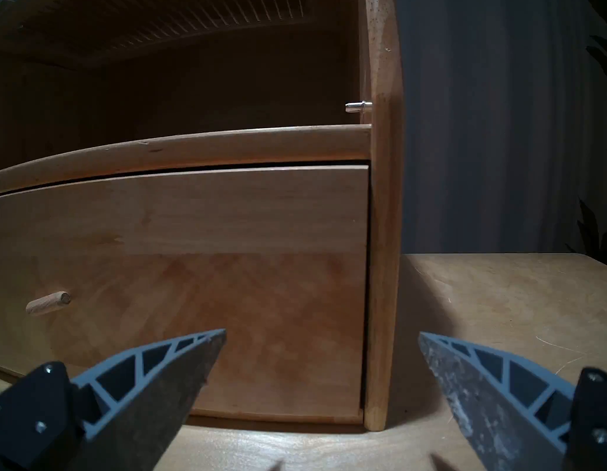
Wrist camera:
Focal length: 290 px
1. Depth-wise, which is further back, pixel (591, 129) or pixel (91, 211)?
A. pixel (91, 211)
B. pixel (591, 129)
B
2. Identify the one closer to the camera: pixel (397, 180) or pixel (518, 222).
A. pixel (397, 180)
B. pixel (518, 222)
A
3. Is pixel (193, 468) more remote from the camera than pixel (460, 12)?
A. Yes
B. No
B
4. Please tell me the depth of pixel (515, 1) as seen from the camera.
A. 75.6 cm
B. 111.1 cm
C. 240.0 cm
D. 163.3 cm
A
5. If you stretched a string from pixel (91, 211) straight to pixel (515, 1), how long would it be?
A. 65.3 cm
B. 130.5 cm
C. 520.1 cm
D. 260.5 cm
B
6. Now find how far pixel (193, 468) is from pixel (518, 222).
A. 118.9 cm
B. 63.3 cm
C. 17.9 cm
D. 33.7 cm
A
